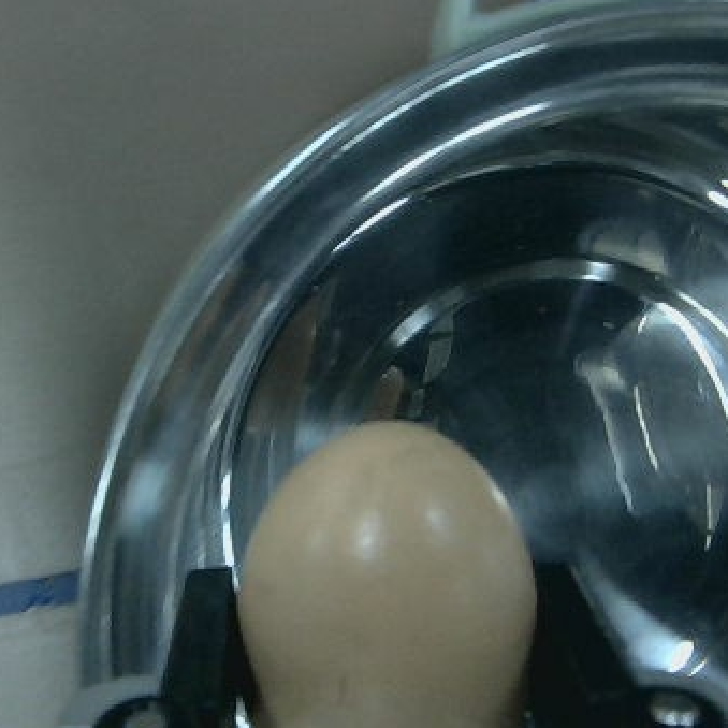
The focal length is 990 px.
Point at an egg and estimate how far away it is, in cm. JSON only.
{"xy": [387, 591], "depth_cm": 13.8}
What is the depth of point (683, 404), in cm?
26.7
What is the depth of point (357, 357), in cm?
25.7
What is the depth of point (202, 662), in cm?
12.8
